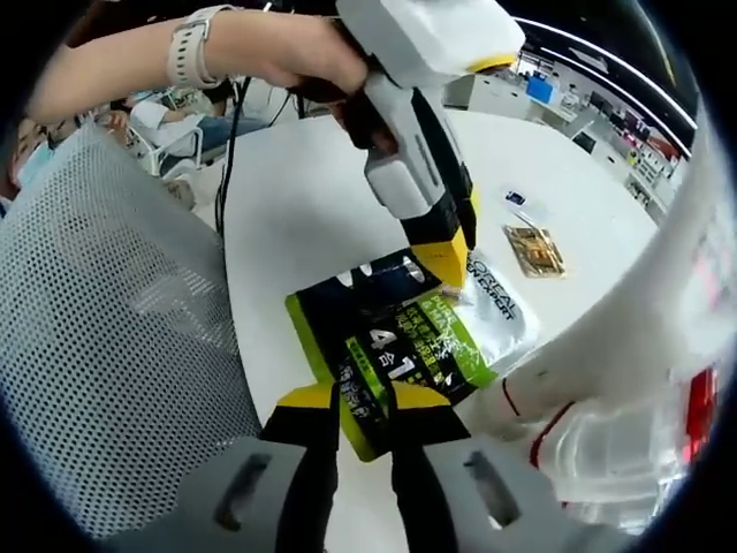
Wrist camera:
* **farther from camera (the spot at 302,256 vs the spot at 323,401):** the spot at 302,256
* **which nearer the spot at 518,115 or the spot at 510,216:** the spot at 510,216
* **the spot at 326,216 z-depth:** 20.7 cm
